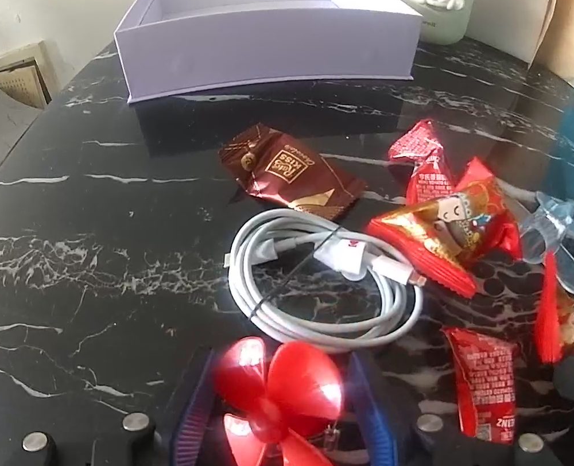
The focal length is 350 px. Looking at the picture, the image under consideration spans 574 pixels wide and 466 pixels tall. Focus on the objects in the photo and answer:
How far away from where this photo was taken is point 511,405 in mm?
99

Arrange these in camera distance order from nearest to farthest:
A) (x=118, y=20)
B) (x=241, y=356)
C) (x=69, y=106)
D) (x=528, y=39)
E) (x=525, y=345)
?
(x=241, y=356), (x=525, y=345), (x=69, y=106), (x=528, y=39), (x=118, y=20)

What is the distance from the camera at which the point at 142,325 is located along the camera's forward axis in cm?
13.3

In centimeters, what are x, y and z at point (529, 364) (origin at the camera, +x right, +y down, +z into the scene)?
(11.0, 5.7, 12.3)

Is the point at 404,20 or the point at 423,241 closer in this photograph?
the point at 423,241

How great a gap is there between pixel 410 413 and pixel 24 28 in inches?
41.24

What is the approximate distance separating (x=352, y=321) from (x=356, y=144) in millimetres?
111

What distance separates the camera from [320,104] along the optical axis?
0.229 metres

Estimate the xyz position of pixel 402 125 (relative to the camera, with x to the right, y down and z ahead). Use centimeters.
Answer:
(7.6, -7.3, 21.9)

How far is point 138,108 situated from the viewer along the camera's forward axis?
229 millimetres

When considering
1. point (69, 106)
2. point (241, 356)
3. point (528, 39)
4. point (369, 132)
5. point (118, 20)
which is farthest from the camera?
point (118, 20)

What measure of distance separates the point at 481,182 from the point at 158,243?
0.148 meters

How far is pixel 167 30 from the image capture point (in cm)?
19.7

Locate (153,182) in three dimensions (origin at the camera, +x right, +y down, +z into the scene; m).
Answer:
(-0.073, -0.029, 0.182)

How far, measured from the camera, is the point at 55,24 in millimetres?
608

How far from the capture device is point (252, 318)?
0.123 meters

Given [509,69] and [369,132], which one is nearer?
[369,132]

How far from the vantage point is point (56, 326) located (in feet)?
0.427

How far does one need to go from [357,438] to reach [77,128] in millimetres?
259

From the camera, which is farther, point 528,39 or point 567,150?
point 528,39

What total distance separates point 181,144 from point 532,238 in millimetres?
203

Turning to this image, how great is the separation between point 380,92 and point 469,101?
0.079 metres

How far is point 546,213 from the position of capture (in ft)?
0.480
